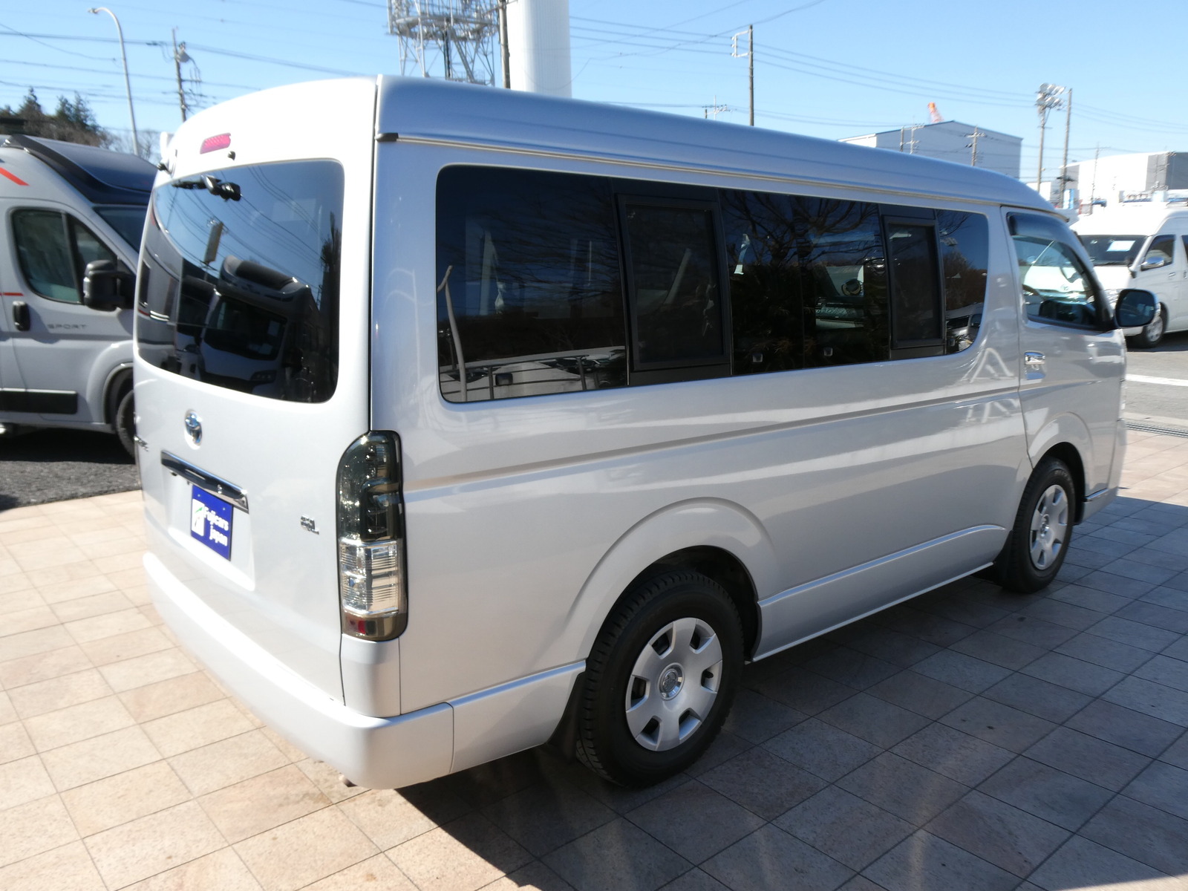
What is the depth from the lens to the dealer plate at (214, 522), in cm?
257.5
